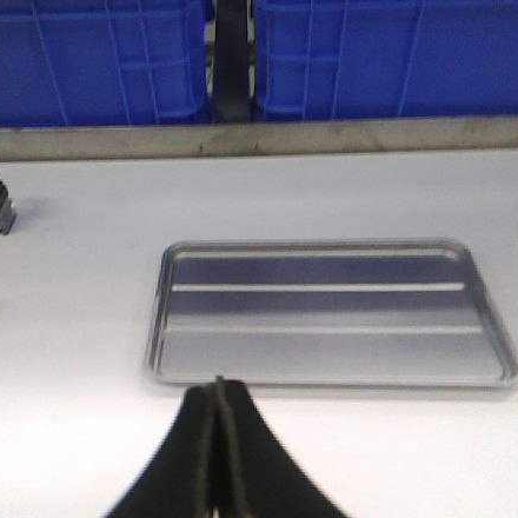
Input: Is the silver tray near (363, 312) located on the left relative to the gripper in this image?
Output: no
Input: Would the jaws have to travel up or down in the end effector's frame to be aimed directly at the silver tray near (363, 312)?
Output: down
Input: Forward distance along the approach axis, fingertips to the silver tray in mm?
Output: 263
